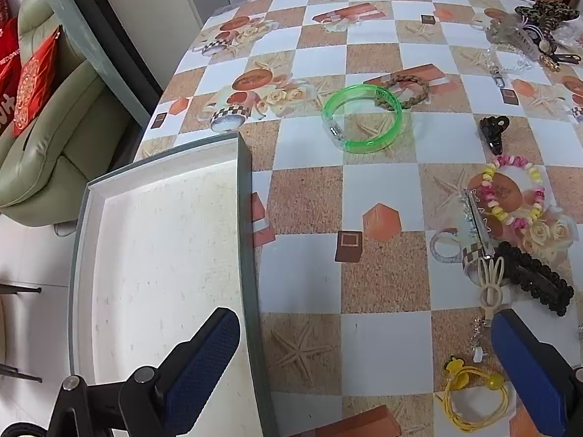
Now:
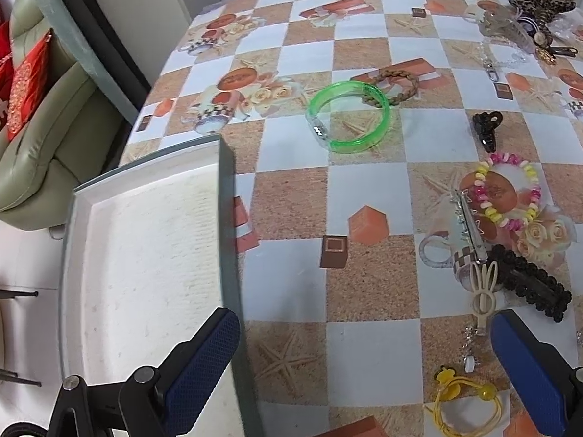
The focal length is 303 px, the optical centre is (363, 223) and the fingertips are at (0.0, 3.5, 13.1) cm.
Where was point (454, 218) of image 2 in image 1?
[463, 216]
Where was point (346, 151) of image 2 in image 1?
[360, 151]
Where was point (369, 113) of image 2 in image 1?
[381, 116]
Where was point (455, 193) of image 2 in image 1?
[463, 192]
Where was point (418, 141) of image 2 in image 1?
[428, 143]
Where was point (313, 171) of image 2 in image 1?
[329, 170]
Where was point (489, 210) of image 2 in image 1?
[495, 209]
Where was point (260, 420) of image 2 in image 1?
[273, 410]
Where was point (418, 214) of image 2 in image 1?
[428, 212]
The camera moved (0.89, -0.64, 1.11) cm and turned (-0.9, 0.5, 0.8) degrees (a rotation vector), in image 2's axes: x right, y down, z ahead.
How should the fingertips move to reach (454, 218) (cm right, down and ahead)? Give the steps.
Match in image 1: (463, 216)
Lens distortion: small
Without the rotation = (463, 216) rotated by (0.9, -0.5, -0.8) degrees = (460, 210)
Disparity in y = 210 - 218 = -8 px, too small to triangulate
Estimated depth ≈ 23.1 cm
Right of the camera ≈ 7.2 cm
Down from the camera ≈ -0.4 cm
From the fingertips = (right, down, depth) - fingertips = (7.2, -0.4, 23.1) - (0.0, 3.5, 13.1) = (7.2, -3.9, 10.0) cm
Between the fingers? no
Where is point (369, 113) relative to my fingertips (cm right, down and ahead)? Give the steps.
Match in image 1: (381, 116)
Lens distortion: small
Without the rotation = (381, 116) rotated by (0.9, -0.5, -0.8) degrees = (377, 110)
Disparity in x = 377 - 369 = 8 px, too small to triangulate
Estimated depth ≈ 27.4 cm
Right of the camera ≈ 0.5 cm
Down from the camera ≈ -10.5 cm
From the fingertips = (right, down, depth) - fingertips = (0.5, -10.5, 27.4) - (0.0, 3.5, 13.1) = (0.5, -14.0, 14.3) cm
Between the fingers? no
